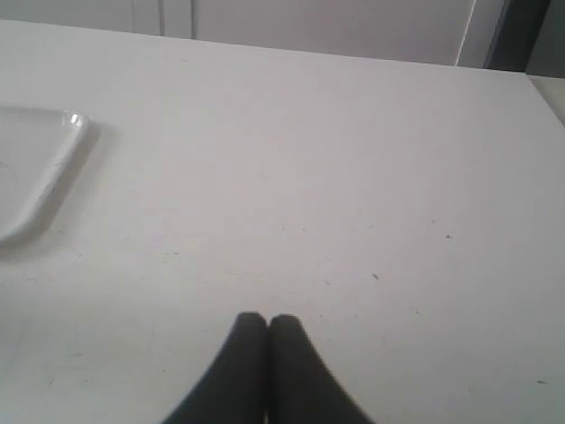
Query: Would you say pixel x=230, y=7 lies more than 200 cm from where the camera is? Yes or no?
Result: no
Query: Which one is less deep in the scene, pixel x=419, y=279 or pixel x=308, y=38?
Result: pixel x=419, y=279
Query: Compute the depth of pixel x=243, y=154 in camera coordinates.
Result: 48.1 cm
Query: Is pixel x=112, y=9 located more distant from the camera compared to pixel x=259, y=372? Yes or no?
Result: yes
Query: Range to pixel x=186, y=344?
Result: 30.8 cm
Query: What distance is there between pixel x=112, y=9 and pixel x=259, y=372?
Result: 118.8 cm
